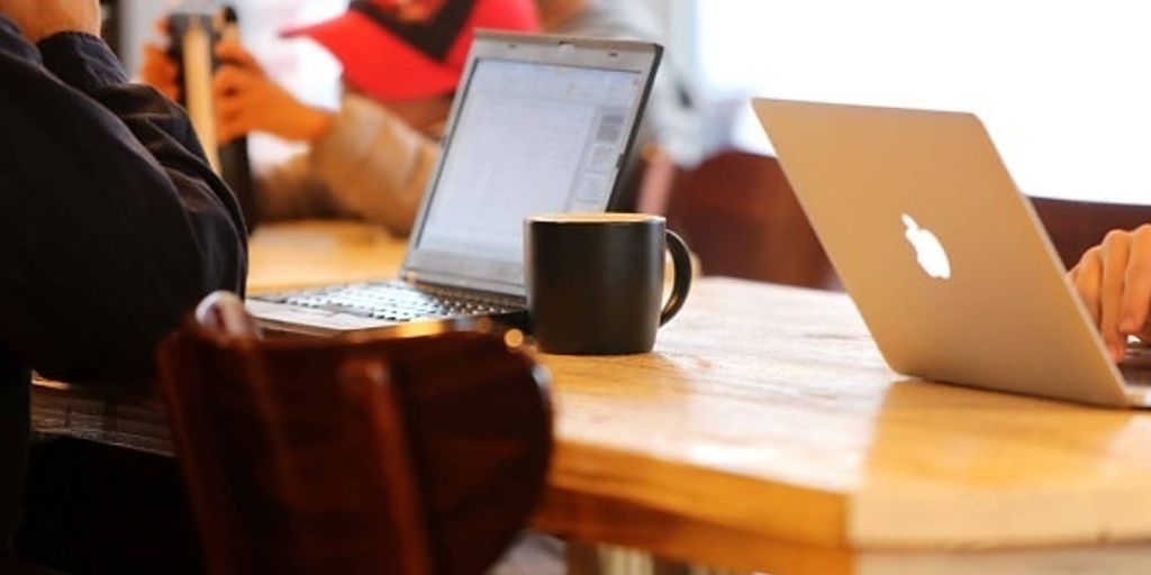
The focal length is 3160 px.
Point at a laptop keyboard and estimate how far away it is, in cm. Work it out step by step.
Position in the image: (398, 301)
Edges: (253, 297), (523, 306)
Apparent size = sqrt((523 - 253)^2 + (306 - 297)^2) = 270 px
True size ≈ 20.2 cm
Depth = focal length * true size / apparent size = 3160 * 20.2 / 270 = 236.4 cm
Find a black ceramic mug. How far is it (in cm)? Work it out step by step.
Position in the image: (601, 281)
Edges: (527, 286), (690, 274)
Apparent size = sqrt((690 - 527)^2 + (286 - 274)^2) = 163 px
True size ≈ 11.1 cm
Depth = focal length * true size / apparent size = 3160 * 11.1 / 163 = 215.2 cm
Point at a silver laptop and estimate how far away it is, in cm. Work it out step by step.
Position in the image: (496, 181)
Edges: (341, 332), (634, 43)
Apparent size = sqrt((634 - 341)^2 + (332 - 43)^2) = 412 px
True size ≈ 31.6 cm
Depth = focal length * true size / apparent size = 3160 * 31.6 / 412 = 242.4 cm
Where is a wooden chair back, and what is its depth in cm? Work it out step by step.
Position in the image: (749, 222)
Edges: (682, 175), (836, 286)
Apparent size = sqrt((836 - 682)^2 + (286 - 175)^2) = 190 px
True size ≈ 21.0 cm
Depth = focal length * true size / apparent size = 3160 * 21.0 / 190 = 349.3 cm
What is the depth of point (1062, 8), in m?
4.287
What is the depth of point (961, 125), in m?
1.903
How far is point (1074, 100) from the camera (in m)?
4.307
